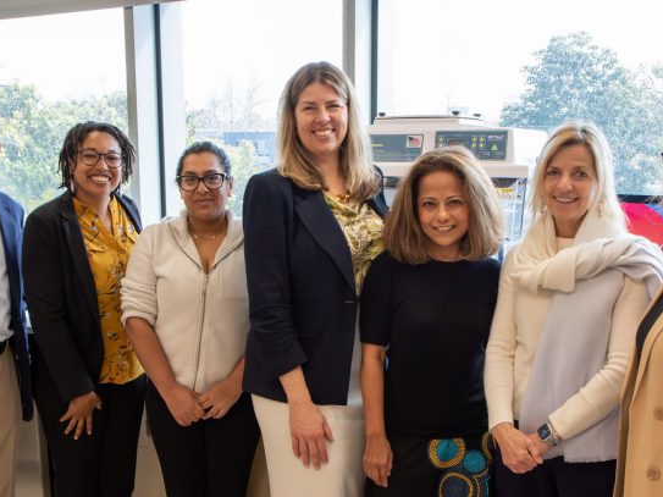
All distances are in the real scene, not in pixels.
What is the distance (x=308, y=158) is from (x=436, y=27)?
1427 millimetres

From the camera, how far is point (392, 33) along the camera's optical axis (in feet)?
9.47

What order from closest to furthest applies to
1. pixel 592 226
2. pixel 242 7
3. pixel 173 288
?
1. pixel 592 226
2. pixel 173 288
3. pixel 242 7

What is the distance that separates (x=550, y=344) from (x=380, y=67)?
1.72 metres

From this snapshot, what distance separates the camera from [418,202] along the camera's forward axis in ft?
5.40

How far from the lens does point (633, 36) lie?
248 cm

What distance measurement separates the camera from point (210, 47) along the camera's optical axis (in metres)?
3.34

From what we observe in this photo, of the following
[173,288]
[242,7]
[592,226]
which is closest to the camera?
[592,226]

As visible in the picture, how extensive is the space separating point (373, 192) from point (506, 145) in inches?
19.4

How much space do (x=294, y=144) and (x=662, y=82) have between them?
1528mm

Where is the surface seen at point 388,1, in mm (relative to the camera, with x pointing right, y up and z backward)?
(242, 1039, -2840)

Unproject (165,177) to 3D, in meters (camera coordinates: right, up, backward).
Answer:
(-0.84, 0.36, -3.42)

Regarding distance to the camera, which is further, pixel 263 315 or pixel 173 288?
pixel 173 288

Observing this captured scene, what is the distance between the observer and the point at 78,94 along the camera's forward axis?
3.56 metres

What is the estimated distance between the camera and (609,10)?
2505 millimetres

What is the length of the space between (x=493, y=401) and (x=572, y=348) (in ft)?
0.71

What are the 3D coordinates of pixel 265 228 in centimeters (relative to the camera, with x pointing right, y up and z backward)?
(-16, 5, -162)

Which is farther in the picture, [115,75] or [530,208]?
[115,75]

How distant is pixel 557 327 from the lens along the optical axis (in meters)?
1.47

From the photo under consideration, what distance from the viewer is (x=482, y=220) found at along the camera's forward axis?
5.25ft

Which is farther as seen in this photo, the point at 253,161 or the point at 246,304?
the point at 253,161

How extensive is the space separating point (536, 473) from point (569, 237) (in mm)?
544

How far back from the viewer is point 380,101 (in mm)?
2881
